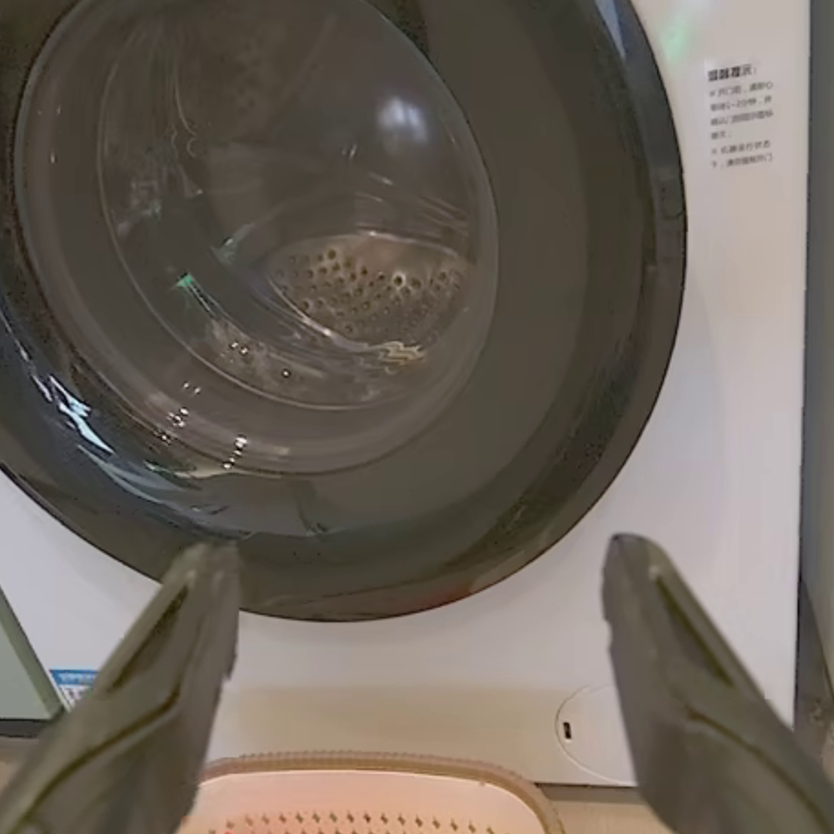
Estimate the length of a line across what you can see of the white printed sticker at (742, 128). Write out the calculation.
Real size ≈ 4.8 cm
Edges: (740, 63), (744, 165)
Size in pixels = √((744 − 740)² + (165 − 63)²) = 102 px
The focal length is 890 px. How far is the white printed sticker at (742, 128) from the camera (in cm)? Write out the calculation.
Distance = focal length × real size / size in pixels = 890 × 4.8 / 102 = 41.9 cm
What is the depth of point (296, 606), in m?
0.605
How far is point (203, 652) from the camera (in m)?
0.088
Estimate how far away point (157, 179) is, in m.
0.535
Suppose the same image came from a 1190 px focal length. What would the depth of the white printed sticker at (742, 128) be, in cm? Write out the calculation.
Distance = focal length × real size / size in pixels = 1190 × 4.8 / 102 = 56.0 cm
